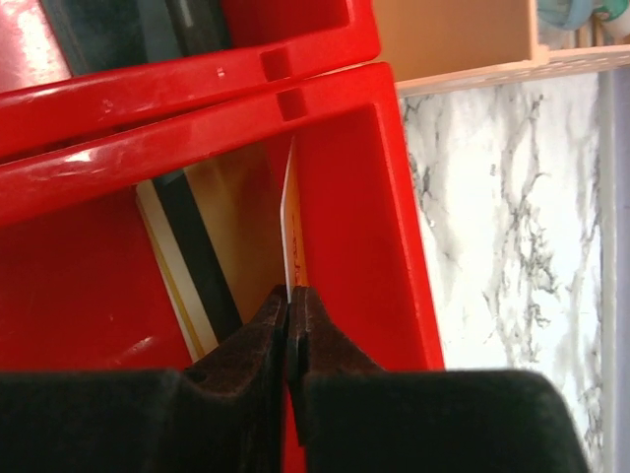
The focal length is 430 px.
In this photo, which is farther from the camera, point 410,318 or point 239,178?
point 239,178

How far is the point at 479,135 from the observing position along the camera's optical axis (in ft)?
0.862

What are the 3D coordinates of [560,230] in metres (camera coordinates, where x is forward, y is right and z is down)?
(0.324, 0.188, -0.005)

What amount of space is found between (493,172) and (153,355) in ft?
0.741

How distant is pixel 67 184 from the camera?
8.1cm

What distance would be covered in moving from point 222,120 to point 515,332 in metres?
0.286

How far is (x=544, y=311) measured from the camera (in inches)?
12.85

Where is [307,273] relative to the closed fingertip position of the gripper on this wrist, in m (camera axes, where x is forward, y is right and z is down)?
(0.021, 0.004, -0.005)

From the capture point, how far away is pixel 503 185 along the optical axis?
280 mm

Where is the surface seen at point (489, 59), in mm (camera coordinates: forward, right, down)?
(144, 59, -60)

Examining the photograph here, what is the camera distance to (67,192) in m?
0.081

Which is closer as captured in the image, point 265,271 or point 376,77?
point 376,77

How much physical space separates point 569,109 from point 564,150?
0.097ft

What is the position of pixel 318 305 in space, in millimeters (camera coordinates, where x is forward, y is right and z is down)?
(118, 1, 19)

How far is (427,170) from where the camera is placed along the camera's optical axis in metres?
0.242

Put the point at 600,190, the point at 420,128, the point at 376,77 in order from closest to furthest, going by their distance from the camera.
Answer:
1. the point at 376,77
2. the point at 420,128
3. the point at 600,190

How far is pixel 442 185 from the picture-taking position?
0.250 meters

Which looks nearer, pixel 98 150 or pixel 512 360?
pixel 98 150

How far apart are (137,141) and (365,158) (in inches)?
2.55

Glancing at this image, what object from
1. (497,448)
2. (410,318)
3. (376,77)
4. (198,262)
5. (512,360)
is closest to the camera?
(497,448)

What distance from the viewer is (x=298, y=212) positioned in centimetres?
15.7

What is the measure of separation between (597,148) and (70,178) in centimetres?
38.2

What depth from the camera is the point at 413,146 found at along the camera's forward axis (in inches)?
9.23

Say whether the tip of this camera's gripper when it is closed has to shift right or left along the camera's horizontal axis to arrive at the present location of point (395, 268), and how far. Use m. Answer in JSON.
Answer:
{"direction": "right", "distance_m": 0.033}

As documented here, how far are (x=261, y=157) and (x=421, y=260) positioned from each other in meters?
0.080

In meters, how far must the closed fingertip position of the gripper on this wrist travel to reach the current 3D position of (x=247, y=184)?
0.052

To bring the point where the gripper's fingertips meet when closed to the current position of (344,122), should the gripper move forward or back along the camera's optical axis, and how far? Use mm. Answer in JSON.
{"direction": "back", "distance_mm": 22}
